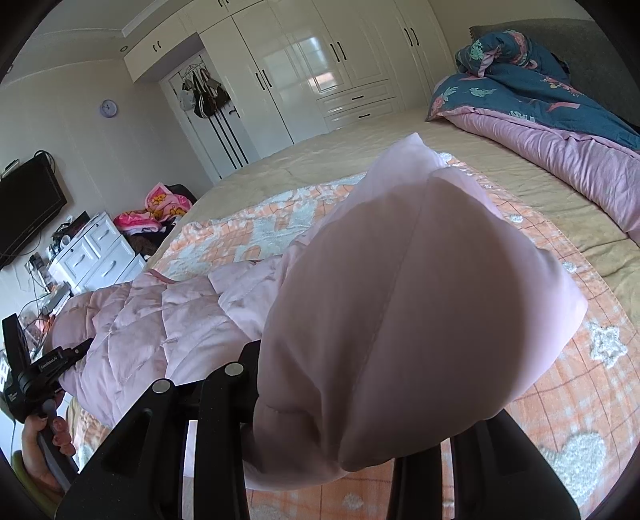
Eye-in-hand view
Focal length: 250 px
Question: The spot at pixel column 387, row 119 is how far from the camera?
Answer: 126.5 centimeters

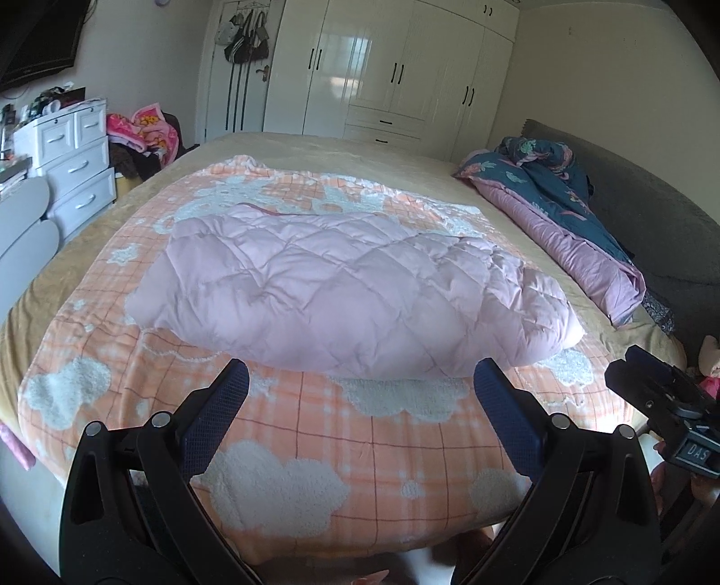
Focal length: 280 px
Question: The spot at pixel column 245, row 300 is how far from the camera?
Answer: 22.1 centimeters

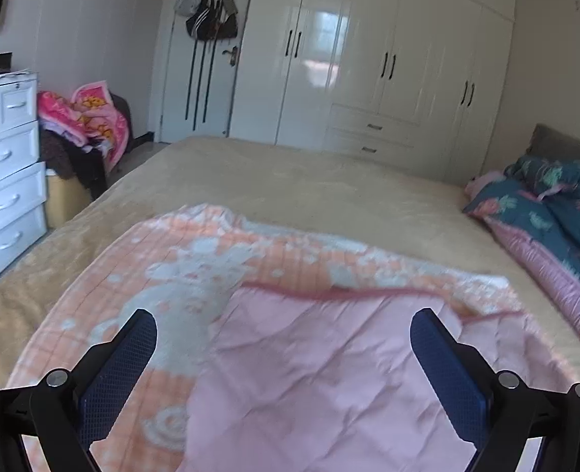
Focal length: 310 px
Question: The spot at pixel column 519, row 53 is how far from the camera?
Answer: 190.3 centimeters

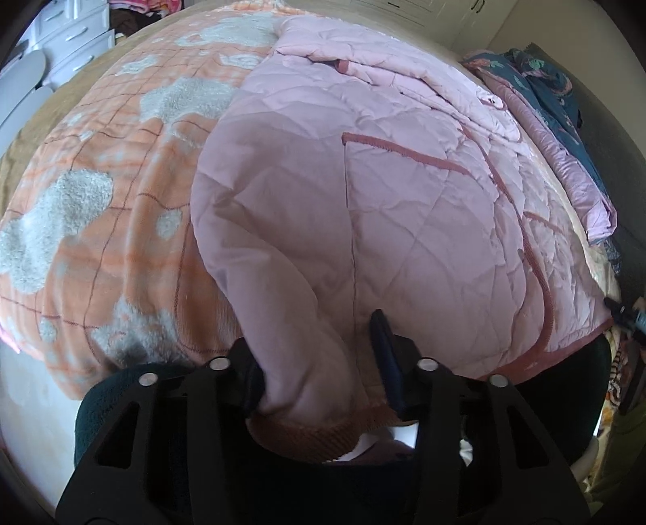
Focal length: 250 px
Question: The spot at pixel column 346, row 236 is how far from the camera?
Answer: 13.0 centimeters

